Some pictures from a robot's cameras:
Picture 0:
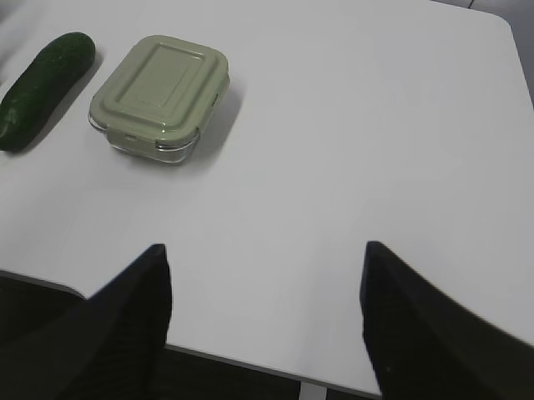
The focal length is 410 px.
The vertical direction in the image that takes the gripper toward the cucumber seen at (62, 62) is up.
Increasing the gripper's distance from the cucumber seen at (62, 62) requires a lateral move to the right.
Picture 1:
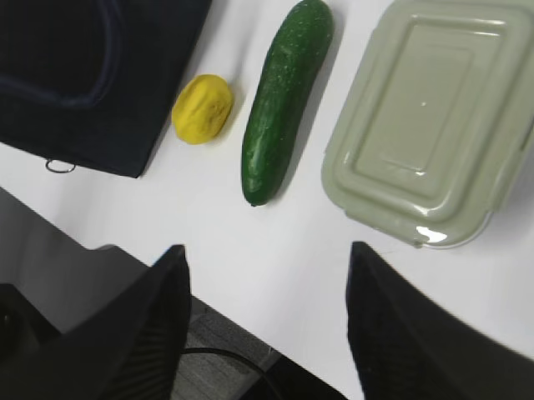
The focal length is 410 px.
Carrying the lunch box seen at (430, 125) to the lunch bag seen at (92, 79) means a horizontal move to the left in the frame.
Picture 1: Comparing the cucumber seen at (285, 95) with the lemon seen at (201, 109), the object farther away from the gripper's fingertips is the lemon.
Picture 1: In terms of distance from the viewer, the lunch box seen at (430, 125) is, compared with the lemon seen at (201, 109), closer.
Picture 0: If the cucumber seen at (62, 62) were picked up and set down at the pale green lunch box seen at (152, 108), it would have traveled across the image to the right.
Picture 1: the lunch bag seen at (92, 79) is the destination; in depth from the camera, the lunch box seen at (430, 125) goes farther
